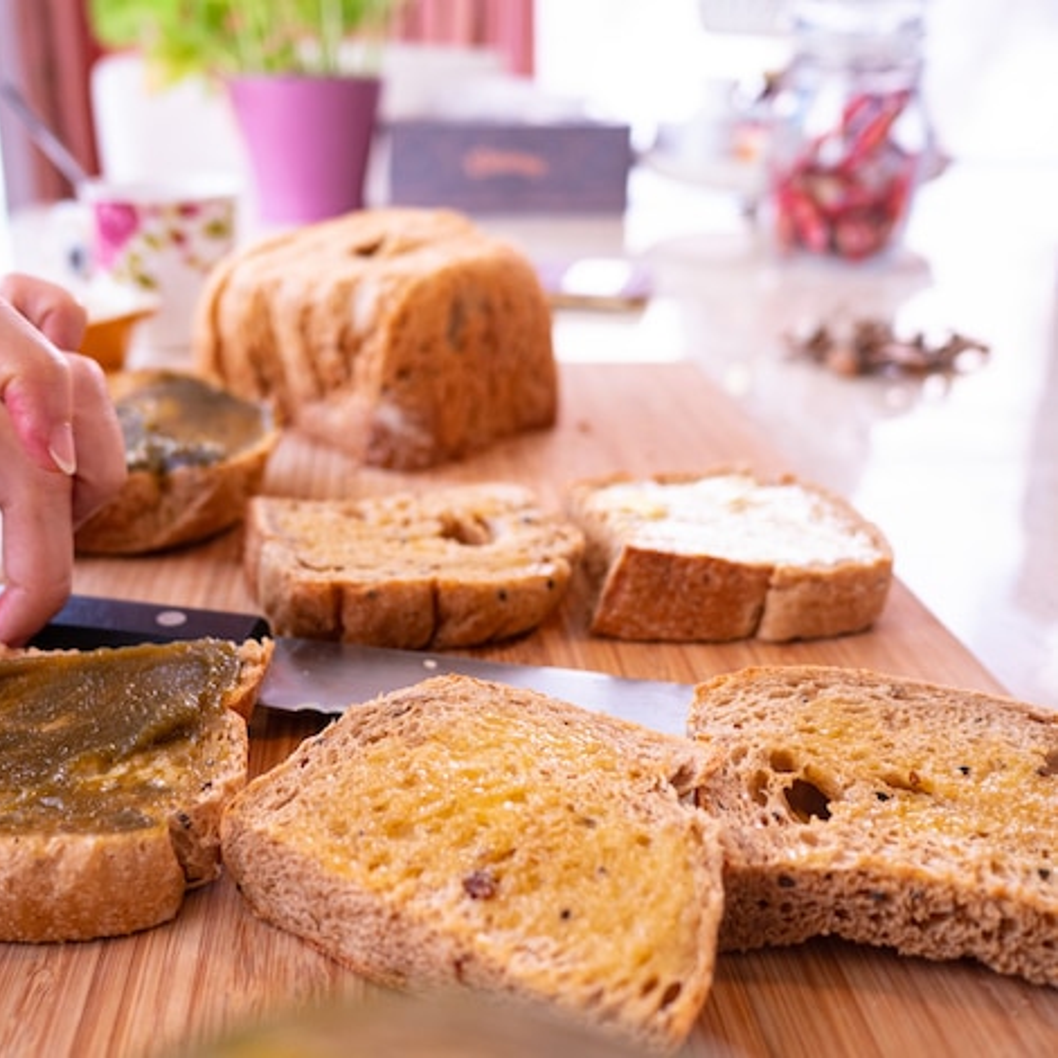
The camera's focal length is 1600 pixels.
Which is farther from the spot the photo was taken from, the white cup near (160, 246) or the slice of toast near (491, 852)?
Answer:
the white cup
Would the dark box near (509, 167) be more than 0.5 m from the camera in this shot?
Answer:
yes
